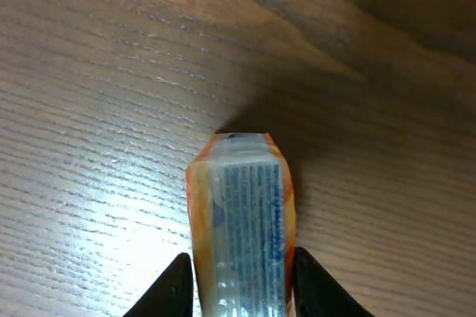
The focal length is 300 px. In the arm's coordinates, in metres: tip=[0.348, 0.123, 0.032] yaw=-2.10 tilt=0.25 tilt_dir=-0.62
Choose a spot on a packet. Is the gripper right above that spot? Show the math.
Packet: at (239, 182)
Spot straight below the gripper: (234, 276)
Gap right in the picture ≈ 0.001 m
Gap up in the picture ≈ 0.032 m
Picture right, in the arm's axes = (cos(yaw), sin(yaw)) = (cos(-2.10), sin(-2.10)) = (-0.505, -0.863)
Picture up, in the arm's axes = (-sin(yaw), cos(yaw)) = (0.863, -0.505)
Move = gap right · picture right + gap up · picture up = 0.001 · (-0.505, -0.863) + 0.032 · (0.863, -0.505) = (0.027, -0.017) m
Target = tip + move = (0.348, 0.123) + (0.027, -0.017) = (0.375, 0.106) m
Distance to move = √(0.027² + (-0.017)²) = 0.032 m
Lined up (within 0.02 m)? 0.032 ≥ 0.02, so no
